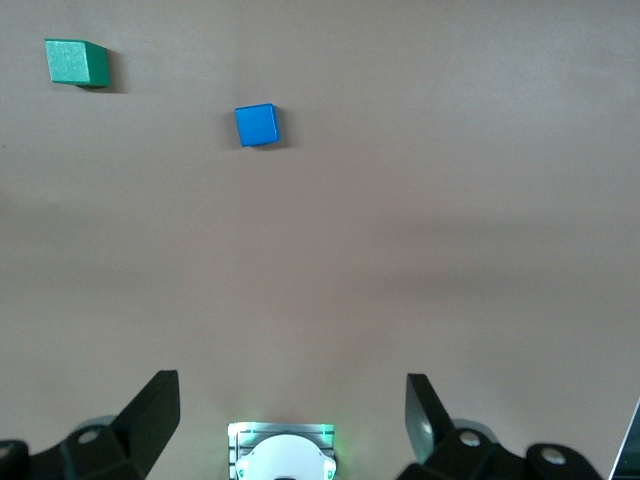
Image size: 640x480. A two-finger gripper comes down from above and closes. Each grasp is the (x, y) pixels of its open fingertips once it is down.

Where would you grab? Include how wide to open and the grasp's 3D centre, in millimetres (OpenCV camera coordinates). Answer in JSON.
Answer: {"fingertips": [[58, 85], [108, 46]], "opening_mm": 86, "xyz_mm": [-315, -231, 504]}

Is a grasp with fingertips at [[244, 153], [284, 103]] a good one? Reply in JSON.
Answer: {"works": true}

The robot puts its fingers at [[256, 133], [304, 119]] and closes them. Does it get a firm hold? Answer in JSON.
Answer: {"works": false, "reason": "finger_hits_object"}

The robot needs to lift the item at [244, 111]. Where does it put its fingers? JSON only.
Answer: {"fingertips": [[234, 129], [285, 121]]}

